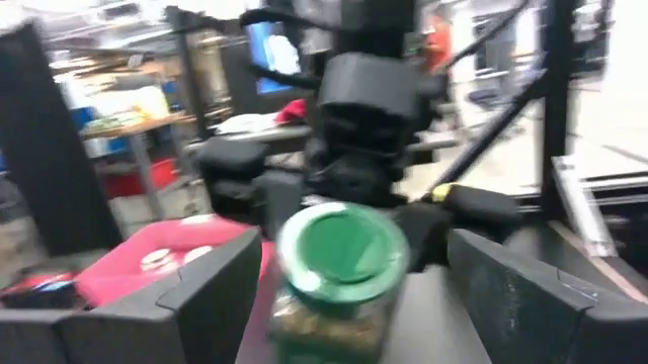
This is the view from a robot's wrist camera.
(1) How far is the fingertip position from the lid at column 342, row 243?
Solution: About 0.011 m from the lid at column 342, row 243.
